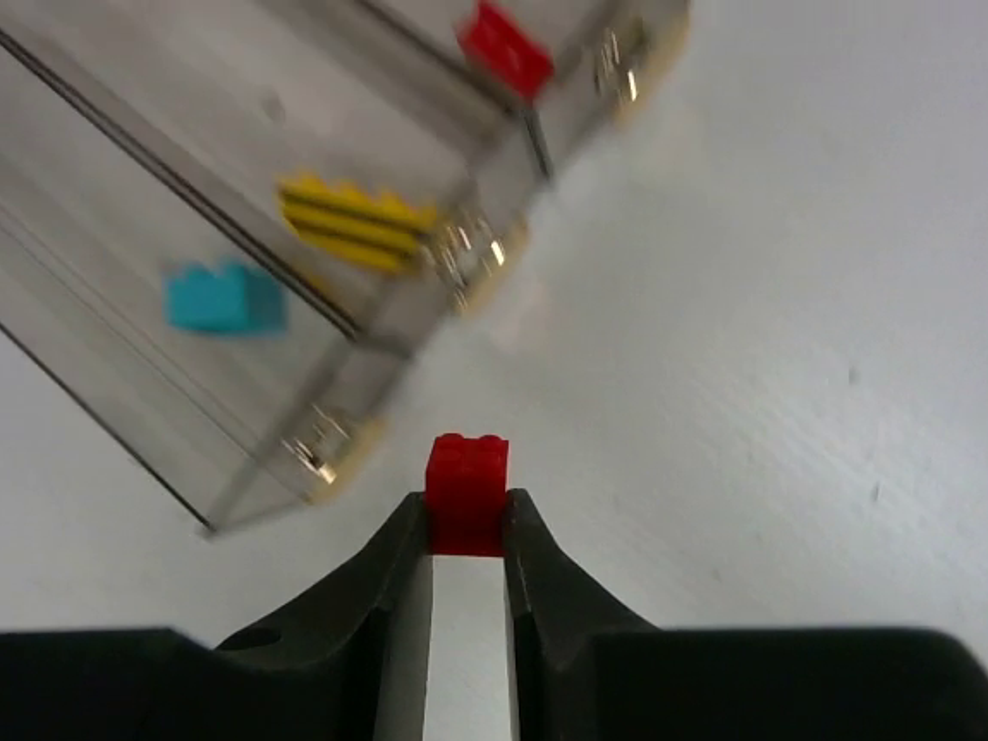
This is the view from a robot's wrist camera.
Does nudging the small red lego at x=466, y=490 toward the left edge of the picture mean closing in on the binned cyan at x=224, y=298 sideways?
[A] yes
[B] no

A

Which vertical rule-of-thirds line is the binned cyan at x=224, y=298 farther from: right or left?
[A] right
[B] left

A

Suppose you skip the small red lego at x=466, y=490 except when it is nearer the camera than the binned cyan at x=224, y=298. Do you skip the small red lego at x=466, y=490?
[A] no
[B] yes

A

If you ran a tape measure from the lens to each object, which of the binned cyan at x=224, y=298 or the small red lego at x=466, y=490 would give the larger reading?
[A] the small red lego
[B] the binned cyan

B

